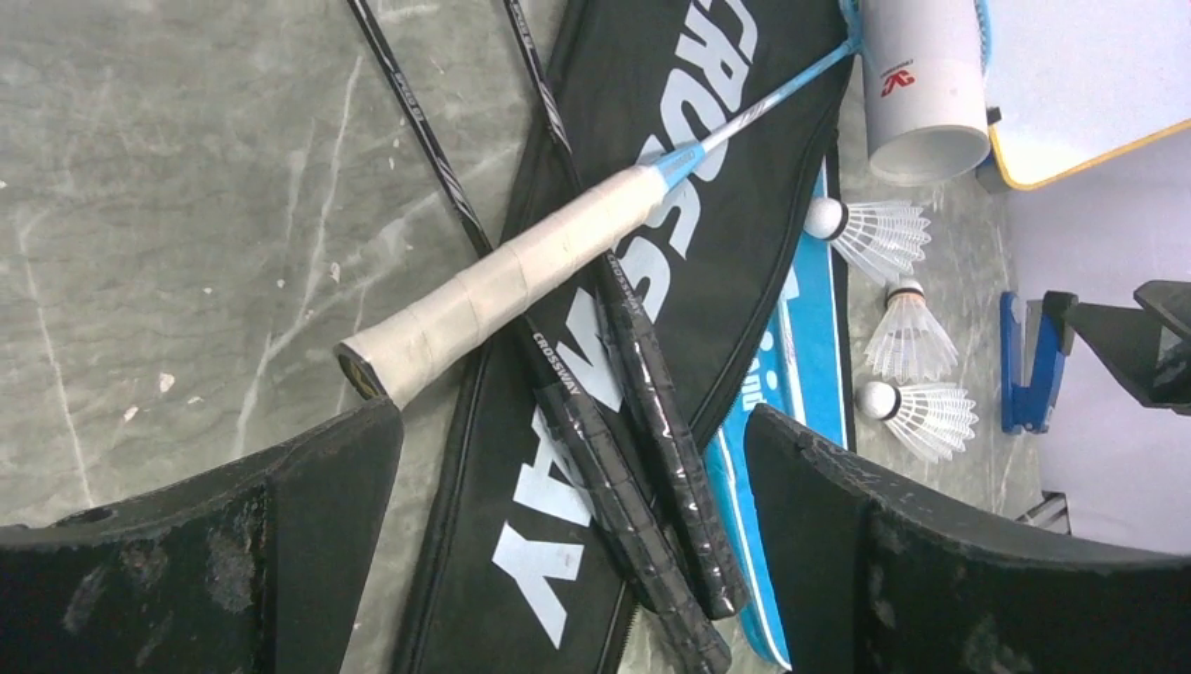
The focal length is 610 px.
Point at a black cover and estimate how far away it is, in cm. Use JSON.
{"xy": [708, 259], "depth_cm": 32.9}
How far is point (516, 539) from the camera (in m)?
0.26
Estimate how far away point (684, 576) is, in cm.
31.0
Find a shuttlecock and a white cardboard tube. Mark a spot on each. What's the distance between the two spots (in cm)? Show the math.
Shuttlecock: pixel (924, 410), depth ≈ 43.6 cm
White cardboard tube: pixel (920, 62), depth ≈ 35.0 cm
Difference across the image ≈ 21.9 cm
Depth difference = 43.6 − 35.0 = 8.6 cm
Straight-line distance = √(difference across the image² + depth difference²) = √(21.9² + 8.6²) = 23.5 cm
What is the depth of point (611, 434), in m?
0.28
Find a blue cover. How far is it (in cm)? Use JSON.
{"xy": [795, 378], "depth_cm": 37.1}
